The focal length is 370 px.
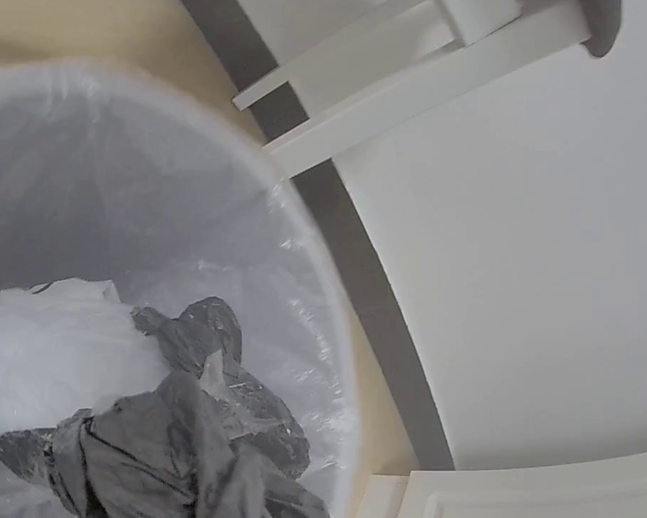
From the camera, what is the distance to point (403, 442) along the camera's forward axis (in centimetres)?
88.6

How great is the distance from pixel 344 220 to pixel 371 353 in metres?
0.30

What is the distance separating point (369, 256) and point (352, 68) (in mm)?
343

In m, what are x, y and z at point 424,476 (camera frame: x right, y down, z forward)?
(0.210, 0.392, 0.644)

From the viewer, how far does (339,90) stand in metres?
0.62

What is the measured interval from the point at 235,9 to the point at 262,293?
2.010 ft

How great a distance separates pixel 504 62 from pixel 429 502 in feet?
2.13

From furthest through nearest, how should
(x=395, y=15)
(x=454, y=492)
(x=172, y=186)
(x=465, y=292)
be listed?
(x=465, y=292) > (x=454, y=492) > (x=395, y=15) > (x=172, y=186)

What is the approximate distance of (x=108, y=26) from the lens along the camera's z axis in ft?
1.35

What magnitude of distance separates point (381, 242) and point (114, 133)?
632 mm

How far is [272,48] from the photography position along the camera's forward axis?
600mm

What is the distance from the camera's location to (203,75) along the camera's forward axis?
57.5cm

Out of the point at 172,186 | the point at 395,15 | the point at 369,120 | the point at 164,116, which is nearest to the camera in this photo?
the point at 164,116

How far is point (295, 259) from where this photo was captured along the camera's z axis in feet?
0.64

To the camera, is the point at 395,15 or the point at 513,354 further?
the point at 513,354

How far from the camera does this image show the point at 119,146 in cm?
12.9

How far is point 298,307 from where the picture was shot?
0.647ft

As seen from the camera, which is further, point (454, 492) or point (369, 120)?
point (454, 492)

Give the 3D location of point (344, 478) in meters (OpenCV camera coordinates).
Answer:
(0.015, 0.104, 0.166)

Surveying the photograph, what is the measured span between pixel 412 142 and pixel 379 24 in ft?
0.64

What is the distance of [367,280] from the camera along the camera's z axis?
0.77 m

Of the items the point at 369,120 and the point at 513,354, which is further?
the point at 513,354

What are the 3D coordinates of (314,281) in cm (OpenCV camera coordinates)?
(-0.5, 1.2, 19.8)
